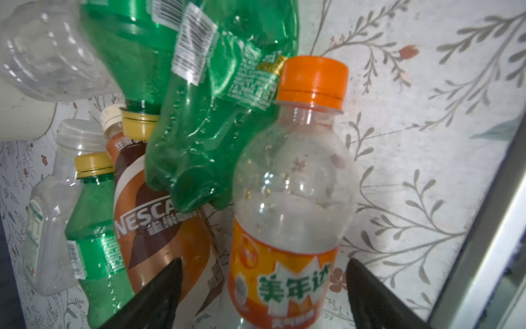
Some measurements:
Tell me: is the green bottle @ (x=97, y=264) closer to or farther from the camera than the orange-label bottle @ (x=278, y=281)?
Farther

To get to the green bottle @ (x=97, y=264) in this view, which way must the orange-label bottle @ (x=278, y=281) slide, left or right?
Left

